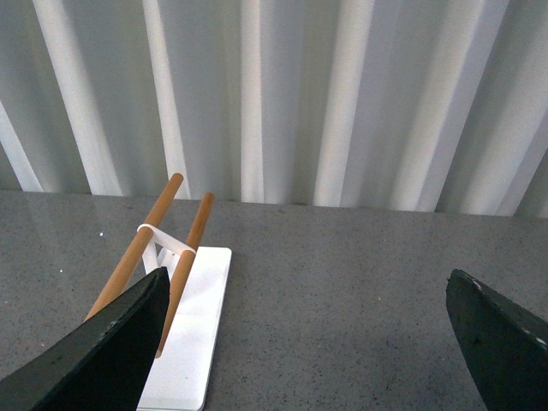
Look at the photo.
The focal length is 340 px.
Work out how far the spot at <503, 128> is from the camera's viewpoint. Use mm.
Roughly 590 mm
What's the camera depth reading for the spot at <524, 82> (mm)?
Roughly 545 mm
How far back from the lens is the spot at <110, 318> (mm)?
Roughly 76 mm
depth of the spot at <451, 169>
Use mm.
Roughly 654 mm
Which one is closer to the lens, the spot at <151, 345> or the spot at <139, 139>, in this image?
The spot at <151, 345>
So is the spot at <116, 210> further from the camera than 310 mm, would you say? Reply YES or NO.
YES
